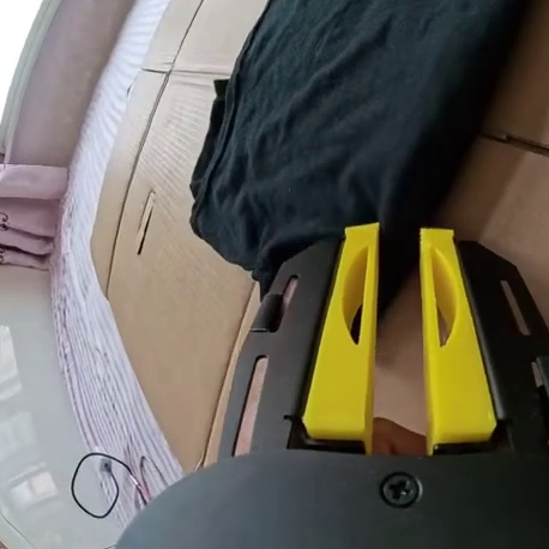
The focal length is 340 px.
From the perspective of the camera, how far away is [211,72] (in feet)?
2.875

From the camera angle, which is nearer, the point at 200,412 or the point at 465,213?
the point at 465,213

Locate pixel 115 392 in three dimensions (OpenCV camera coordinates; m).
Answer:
(-0.716, 0.507, 1.407)

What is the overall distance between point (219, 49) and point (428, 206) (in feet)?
2.771

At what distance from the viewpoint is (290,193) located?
52.0cm

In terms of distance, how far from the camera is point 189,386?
832mm

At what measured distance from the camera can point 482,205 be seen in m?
0.309

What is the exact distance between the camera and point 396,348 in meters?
0.378

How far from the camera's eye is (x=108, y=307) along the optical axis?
1.495m

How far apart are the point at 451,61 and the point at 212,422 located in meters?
0.804

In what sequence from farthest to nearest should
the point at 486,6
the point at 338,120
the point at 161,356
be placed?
the point at 161,356 > the point at 338,120 > the point at 486,6

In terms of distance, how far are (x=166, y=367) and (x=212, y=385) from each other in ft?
0.905

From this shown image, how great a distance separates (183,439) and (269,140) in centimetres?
77.3

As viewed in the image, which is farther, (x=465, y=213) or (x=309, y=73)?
(x=309, y=73)

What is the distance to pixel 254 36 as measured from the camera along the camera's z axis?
677 millimetres

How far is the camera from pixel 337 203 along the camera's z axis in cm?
44.2

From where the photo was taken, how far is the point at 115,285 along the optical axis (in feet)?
4.596

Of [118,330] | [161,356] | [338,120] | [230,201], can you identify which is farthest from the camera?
[118,330]

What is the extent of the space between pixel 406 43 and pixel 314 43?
0.216 meters

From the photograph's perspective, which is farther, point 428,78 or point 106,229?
point 106,229

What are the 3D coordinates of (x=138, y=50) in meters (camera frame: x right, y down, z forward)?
(-1.012, -1.389, 1.919)

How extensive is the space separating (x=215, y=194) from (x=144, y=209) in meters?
0.565

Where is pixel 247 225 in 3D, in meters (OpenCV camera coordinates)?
(-0.049, -0.084, 0.605)
